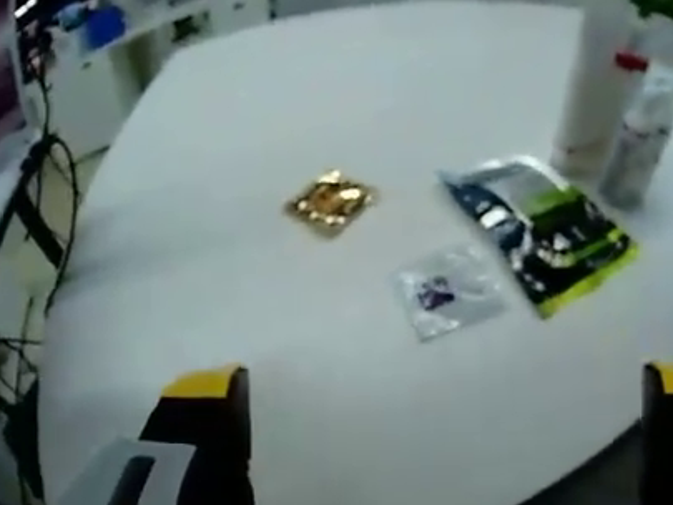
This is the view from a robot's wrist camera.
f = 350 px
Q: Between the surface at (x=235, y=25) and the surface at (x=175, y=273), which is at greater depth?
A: surface at (x=235, y=25)
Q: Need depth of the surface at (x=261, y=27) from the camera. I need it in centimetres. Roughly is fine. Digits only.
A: 86
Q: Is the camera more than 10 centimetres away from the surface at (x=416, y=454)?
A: Yep.
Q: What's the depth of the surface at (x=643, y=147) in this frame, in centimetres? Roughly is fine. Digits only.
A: 19
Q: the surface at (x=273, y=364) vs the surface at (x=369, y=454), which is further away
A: surface at (x=273, y=364)
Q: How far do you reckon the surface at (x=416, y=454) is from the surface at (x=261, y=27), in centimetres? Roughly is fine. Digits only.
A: 106
